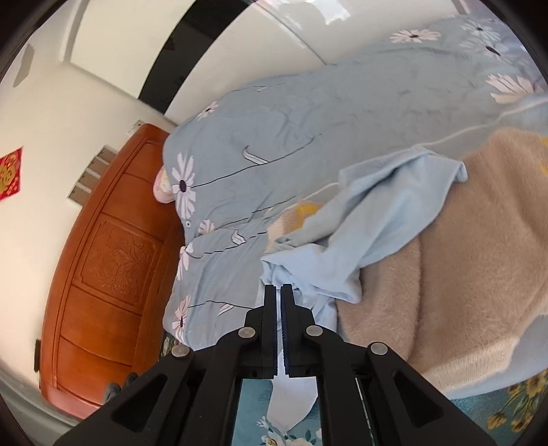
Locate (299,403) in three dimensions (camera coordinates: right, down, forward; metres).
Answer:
(0.042, 0.272, 0.257)

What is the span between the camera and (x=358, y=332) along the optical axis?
0.213 metres

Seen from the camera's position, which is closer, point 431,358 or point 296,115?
point 431,358

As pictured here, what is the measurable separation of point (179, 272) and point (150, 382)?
75.9cm

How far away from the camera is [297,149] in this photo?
58.2 centimetres

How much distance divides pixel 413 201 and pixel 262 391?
0.416 metres

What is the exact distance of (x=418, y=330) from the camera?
161 mm

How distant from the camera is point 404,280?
17.6cm

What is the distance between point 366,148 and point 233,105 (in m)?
0.551

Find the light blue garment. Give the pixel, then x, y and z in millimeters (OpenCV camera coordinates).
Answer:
(363, 240), at (86, 5, 186)

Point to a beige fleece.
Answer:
[473, 247]

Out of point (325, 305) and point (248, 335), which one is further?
point (325, 305)

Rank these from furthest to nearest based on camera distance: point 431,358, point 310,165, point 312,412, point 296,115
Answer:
point 296,115 > point 310,165 > point 312,412 > point 431,358

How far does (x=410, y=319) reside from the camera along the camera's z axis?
0.537ft

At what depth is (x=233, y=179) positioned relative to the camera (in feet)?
2.040

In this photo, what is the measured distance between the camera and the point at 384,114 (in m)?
0.379

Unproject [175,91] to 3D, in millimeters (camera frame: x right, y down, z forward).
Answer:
(-700, -1030, 1124)

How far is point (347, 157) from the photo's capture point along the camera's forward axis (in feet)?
1.378

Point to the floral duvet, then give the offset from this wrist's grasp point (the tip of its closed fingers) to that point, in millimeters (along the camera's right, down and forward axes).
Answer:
[308,124], offset (110, -382, 451)

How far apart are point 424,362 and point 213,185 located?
0.677 metres
